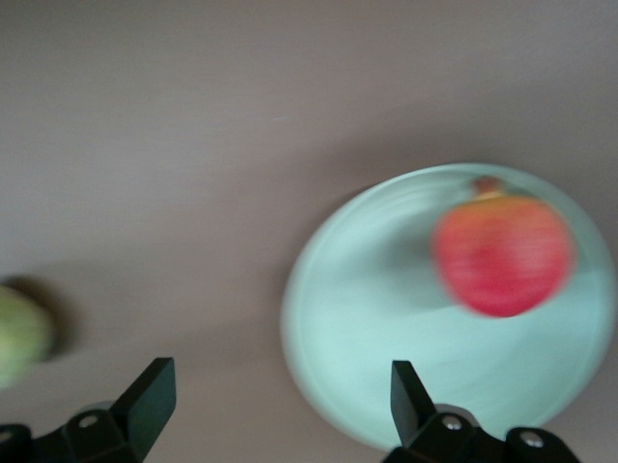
How should I move — left/right, up/down — so the gripper aims at the red-orange fruit near [500, 255]?
[A] right by 12 centimeters; down by 4 centimeters [B] left by 12 centimeters; down by 4 centimeters [C] right by 12 centimeters; up by 4 centimeters [D] left by 12 centimeters; up by 4 centimeters
=> C
Could you tell me how far to the left or right the green plate near [376, 327] is from the fingers?
[A] right by 6 centimeters [B] left by 6 centimeters
=> A
Tell me the along-axis distance from the gripper's tips to the green plate near [376, 327].
[A] 34 centimeters [B] 13 centimeters [C] 8 centimeters [D] 21 centimeters
=> B
